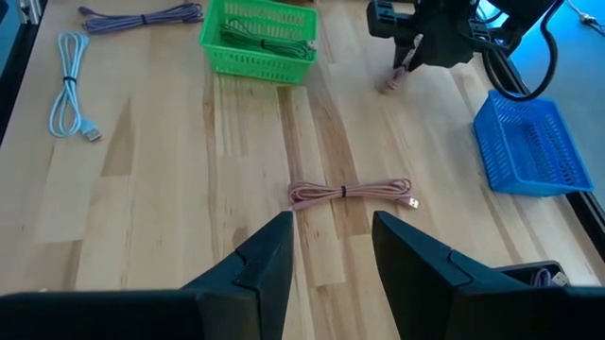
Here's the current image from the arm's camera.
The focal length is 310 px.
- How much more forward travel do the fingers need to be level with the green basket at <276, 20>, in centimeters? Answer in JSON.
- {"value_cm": 42}
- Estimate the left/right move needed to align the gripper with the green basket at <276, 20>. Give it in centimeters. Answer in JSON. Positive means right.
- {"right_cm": -6}
